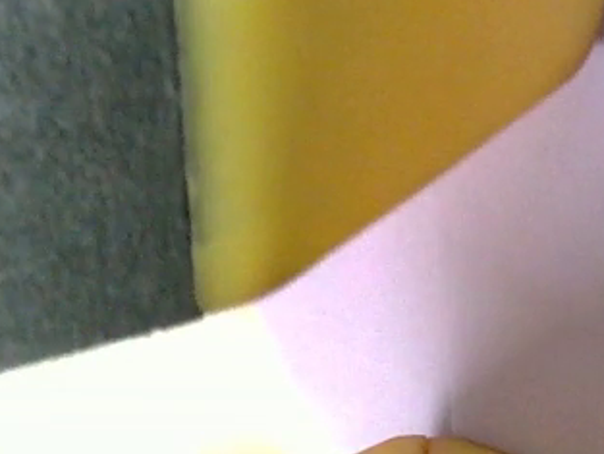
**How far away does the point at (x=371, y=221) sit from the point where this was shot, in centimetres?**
5.3 centimetres

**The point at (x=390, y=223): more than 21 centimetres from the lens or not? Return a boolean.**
false

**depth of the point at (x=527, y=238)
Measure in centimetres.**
7.7 centimetres

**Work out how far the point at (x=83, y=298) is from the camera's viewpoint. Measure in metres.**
0.050 metres

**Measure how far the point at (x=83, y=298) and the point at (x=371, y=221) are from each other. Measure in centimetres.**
1.9 centimetres

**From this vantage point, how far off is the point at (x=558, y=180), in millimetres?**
72 millimetres

